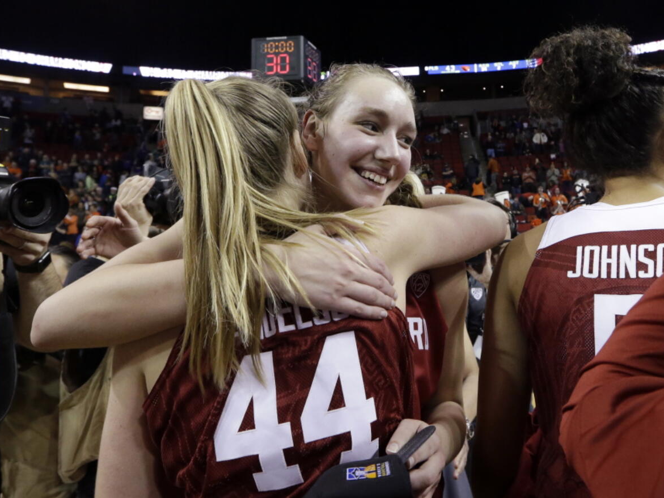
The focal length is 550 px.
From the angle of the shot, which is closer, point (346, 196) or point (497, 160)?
point (346, 196)

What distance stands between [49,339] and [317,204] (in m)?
0.72

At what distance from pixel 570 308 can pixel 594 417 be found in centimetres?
52

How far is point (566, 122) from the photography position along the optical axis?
132cm

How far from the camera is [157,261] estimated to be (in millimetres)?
1133

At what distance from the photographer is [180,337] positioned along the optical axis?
95 centimetres

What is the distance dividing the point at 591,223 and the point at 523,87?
47 cm

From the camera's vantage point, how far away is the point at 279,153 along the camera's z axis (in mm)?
1084

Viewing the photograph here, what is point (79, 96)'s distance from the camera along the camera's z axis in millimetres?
22683

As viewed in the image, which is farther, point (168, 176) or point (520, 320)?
point (168, 176)

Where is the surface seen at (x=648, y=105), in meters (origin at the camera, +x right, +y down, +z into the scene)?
(0.66, -0.30, 1.16)

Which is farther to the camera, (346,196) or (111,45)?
(111,45)

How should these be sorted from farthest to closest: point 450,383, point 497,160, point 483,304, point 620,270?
1. point 497,160
2. point 483,304
3. point 450,383
4. point 620,270

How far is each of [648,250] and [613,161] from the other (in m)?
0.23

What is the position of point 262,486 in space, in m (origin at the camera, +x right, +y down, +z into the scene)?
(-0.11, 0.39, 0.91)

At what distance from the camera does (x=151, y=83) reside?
22.2 metres

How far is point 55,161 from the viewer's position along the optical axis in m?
17.0

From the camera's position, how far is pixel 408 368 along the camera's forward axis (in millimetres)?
1016

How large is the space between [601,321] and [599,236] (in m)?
0.17

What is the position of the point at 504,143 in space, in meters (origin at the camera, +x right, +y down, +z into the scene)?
(5.95, -3.62, 19.06)

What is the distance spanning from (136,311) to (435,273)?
26.1 inches

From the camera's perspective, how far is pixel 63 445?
1762 mm

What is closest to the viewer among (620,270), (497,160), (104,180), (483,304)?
(620,270)
